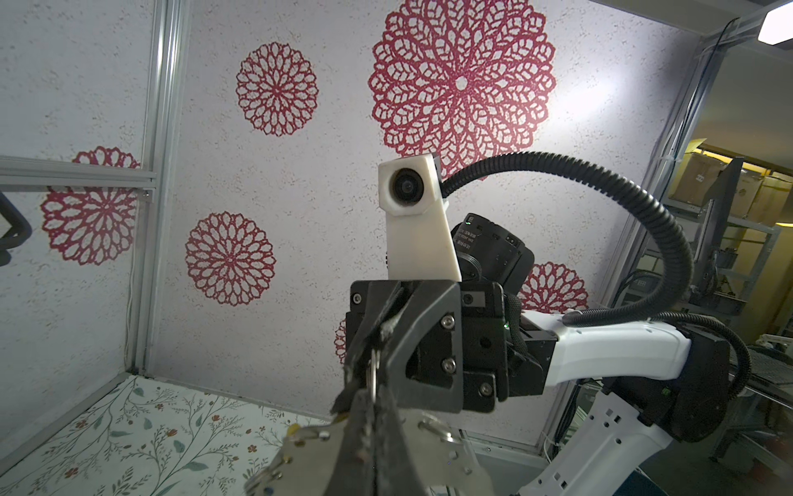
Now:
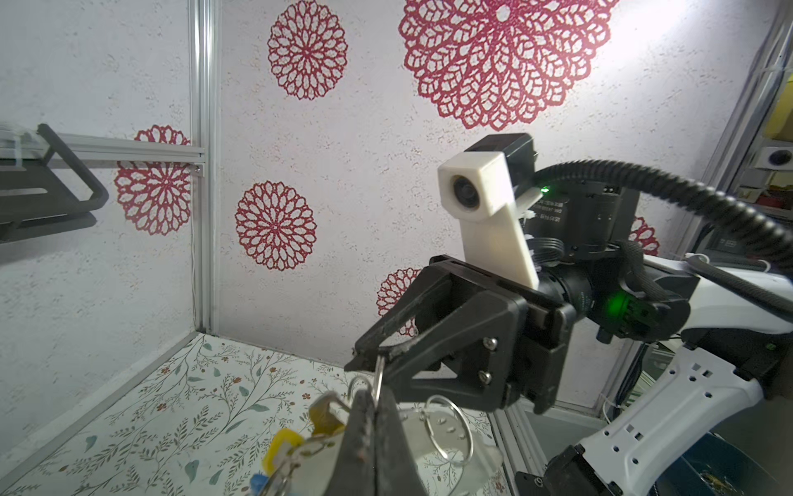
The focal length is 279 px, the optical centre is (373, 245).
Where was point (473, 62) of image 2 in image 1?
[435, 121]
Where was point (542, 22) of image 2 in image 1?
[493, 96]
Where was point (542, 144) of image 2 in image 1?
[492, 199]
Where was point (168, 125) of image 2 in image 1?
[116, 147]
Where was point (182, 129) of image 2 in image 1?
[132, 152]
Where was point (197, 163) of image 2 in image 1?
[146, 189]
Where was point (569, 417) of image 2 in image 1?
[514, 457]
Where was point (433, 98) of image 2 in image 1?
[397, 149]
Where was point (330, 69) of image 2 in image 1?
[300, 110]
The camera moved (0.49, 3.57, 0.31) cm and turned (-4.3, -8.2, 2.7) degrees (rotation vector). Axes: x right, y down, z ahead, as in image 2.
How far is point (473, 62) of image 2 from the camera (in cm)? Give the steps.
In image 1: (435, 121)
Lens distortion: small, but non-square pixels can throw off triangulation
Estimated depth ≈ 53.7 cm
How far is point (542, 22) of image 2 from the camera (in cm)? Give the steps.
In image 1: (493, 96)
Lens distortion: small, but non-square pixels can throw off triangulation
Estimated depth ≈ 50.7 cm
